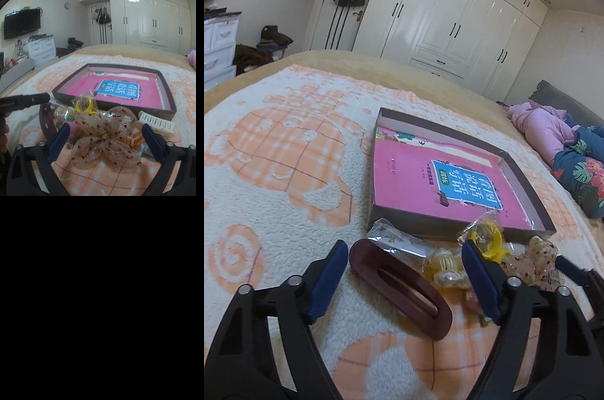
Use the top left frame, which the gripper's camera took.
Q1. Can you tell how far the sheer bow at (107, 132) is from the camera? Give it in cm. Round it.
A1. About 13 cm

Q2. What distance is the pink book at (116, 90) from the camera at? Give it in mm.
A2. About 262 mm

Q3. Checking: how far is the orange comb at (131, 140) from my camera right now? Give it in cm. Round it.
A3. About 13 cm

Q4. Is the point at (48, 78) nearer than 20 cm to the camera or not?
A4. No

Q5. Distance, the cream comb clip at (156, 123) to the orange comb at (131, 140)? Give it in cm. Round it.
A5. About 5 cm

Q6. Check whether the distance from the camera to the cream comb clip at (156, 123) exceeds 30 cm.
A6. No

